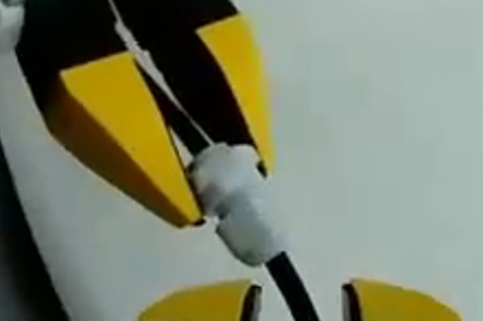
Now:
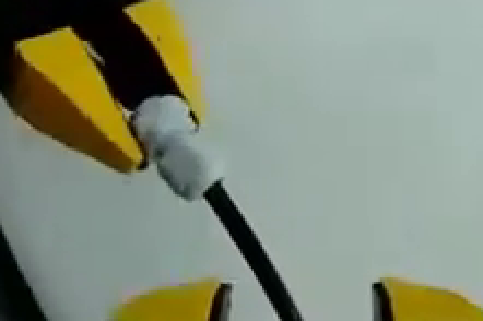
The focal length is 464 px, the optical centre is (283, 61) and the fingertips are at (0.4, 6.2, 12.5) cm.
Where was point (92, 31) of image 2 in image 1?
[153, 45]
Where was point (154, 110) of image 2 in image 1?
[218, 159]
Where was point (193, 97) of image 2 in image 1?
[261, 135]
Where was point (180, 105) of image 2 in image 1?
[250, 156]
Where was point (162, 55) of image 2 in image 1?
[235, 92]
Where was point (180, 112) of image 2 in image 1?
[248, 163]
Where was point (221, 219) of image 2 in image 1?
[275, 278]
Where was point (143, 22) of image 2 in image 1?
[216, 48]
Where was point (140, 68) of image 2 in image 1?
[208, 105]
